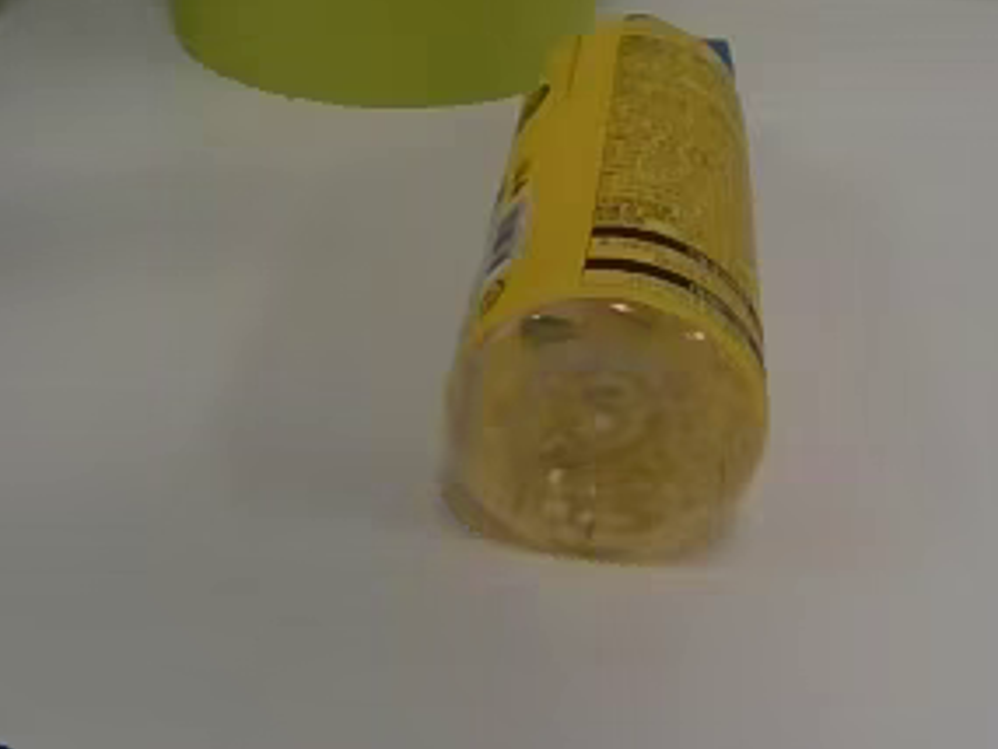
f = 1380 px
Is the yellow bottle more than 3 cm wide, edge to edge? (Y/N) Y.
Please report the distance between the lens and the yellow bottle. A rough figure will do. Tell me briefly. The yellow bottle appears at a camera distance of 25 cm.
